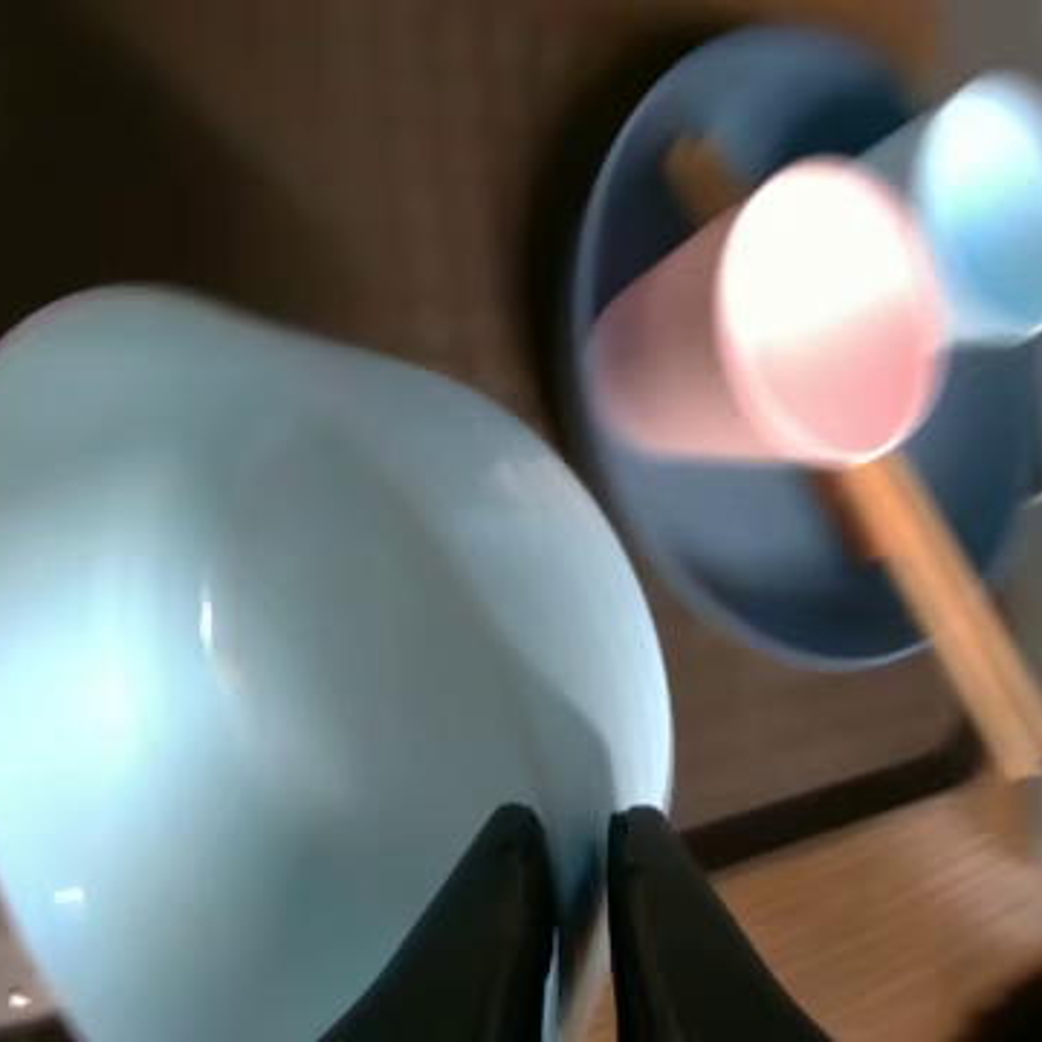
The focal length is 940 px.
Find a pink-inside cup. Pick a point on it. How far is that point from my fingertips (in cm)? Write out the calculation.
Where the fingertips would meet: pixel (562, 855), depth: about 9.5 cm
Pink-inside cup: pixel (768, 345), depth: about 23.7 cm
Forward = object depth - fingertip depth = 23.7 - 9.5 = 14.2 cm
Right of the fingertips: about 5.1 cm
Down from the fingertips: about -7.8 cm
Straight-line distance = sqrt(forward^2 + right^2 + down^2) = sqrt(14.2^2 + 5.1^2 + (-7.8)^2) = 17.0 cm
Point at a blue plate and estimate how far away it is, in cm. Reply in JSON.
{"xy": [780, 91], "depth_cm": 31.4}
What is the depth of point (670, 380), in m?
0.258
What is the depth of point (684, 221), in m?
0.325
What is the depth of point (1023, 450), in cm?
34.4
